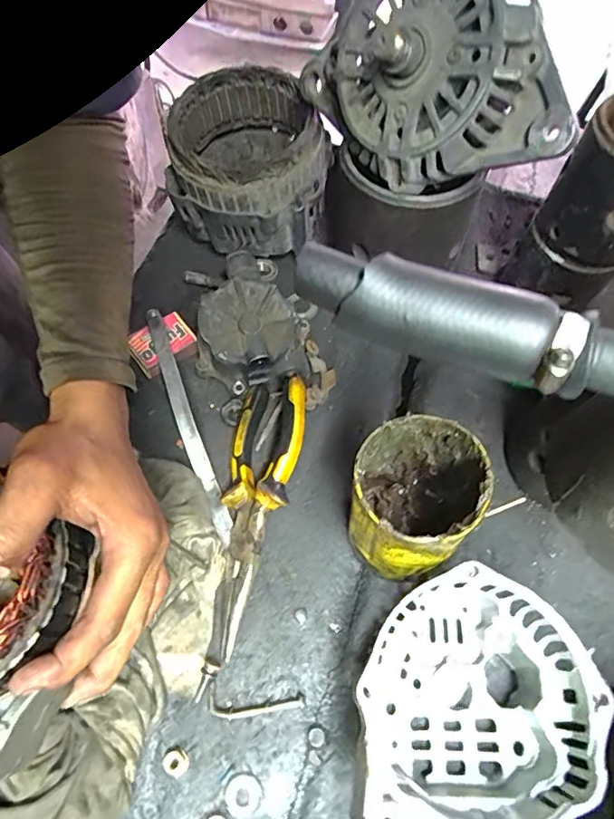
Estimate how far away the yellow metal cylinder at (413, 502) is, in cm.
32.5
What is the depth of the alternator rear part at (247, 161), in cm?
45.7
